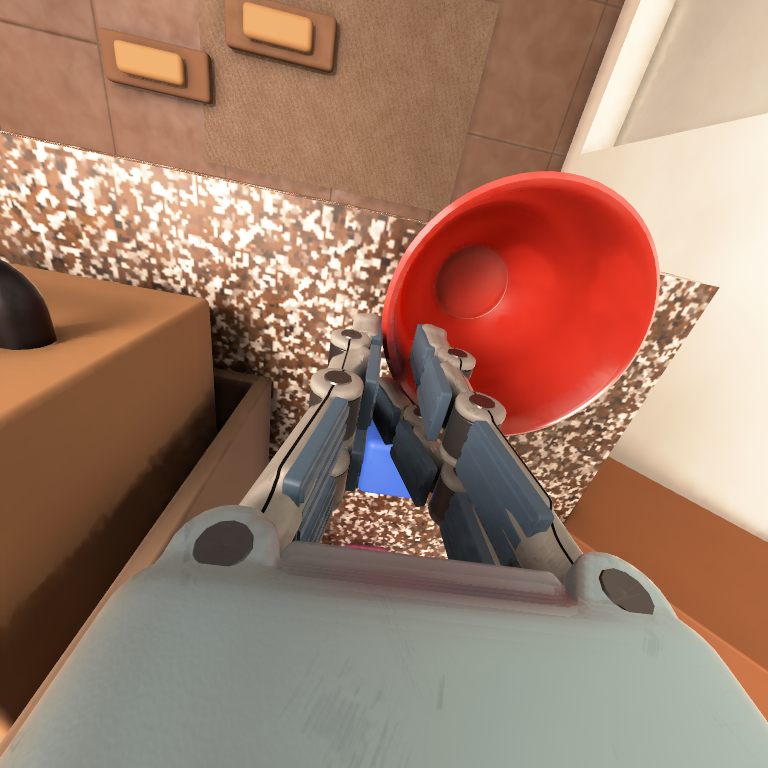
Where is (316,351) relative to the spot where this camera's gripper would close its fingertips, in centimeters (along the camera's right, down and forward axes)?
(-5.1, -2.3, 9.1)

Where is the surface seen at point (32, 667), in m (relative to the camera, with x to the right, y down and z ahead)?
(-0.117, 0.095, 0.113)

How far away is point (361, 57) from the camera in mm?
845

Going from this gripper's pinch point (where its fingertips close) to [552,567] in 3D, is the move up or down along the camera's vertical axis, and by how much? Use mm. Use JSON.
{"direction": "down", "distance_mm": 34}

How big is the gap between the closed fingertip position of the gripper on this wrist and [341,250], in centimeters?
10.5

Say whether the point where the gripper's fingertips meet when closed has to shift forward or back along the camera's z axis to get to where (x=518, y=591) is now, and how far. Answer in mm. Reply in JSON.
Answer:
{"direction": "back", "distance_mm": 96}

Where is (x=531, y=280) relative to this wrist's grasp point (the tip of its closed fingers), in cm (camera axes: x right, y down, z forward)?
(8.3, -6.1, 4.9)

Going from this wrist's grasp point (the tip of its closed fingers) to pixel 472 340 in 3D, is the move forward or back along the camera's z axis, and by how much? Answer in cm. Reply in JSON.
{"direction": "forward", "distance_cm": 6.7}

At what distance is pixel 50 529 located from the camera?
0.364ft

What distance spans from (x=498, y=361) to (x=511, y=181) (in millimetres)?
110

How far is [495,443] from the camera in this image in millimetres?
84

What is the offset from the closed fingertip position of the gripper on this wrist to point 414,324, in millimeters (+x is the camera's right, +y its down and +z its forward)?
(15, -35, 50)

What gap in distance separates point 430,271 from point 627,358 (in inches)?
4.30

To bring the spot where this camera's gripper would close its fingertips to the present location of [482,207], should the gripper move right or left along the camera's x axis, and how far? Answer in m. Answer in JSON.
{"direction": "right", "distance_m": 0.044}

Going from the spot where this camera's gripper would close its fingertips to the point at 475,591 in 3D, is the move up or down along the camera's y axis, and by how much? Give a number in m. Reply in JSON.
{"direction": "down", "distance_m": 0.030}

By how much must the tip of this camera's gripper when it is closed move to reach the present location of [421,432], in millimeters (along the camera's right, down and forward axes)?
(11, 18, -20)

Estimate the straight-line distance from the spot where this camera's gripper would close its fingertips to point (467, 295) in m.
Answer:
0.098

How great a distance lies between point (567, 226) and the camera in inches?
6.02

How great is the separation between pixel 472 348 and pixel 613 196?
0.109 metres

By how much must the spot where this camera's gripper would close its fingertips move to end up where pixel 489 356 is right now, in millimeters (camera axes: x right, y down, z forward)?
(62, -17, 60)
